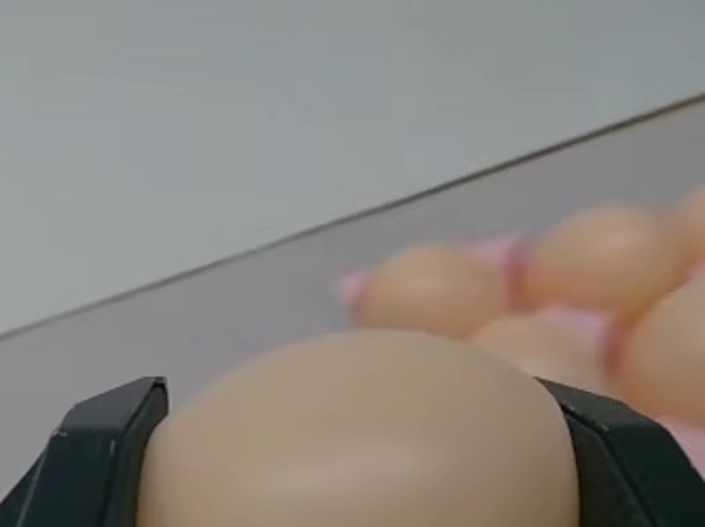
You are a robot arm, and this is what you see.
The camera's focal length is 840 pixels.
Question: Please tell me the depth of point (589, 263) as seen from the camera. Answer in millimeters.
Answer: Roughly 219mm

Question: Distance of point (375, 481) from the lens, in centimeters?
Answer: Roughly 7.1cm

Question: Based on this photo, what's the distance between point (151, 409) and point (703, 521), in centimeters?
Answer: Roughly 5.3cm

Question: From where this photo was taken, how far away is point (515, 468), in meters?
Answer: Roughly 0.076m

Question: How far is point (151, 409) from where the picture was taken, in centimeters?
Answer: Roughly 8.6cm

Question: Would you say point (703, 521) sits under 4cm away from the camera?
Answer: Nope

